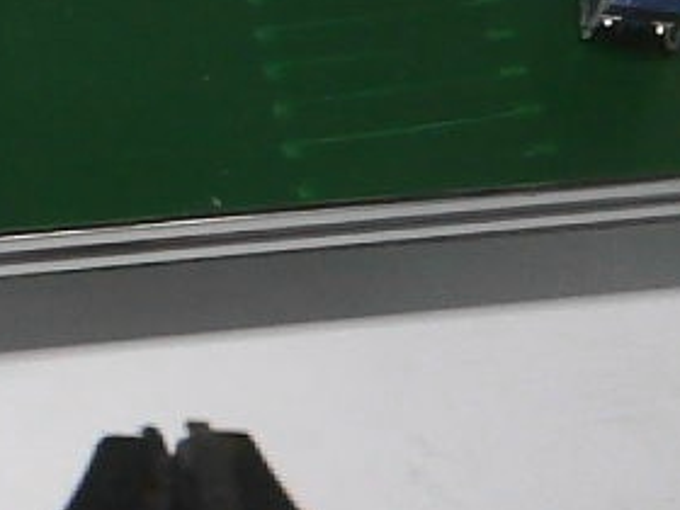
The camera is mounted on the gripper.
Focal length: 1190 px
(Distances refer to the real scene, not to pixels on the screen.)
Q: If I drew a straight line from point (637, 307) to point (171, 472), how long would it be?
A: 32.4 cm
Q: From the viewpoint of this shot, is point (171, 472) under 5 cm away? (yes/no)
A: No
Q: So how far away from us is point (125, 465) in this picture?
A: 10.8 cm
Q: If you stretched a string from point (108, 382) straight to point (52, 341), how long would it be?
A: 2.3 cm
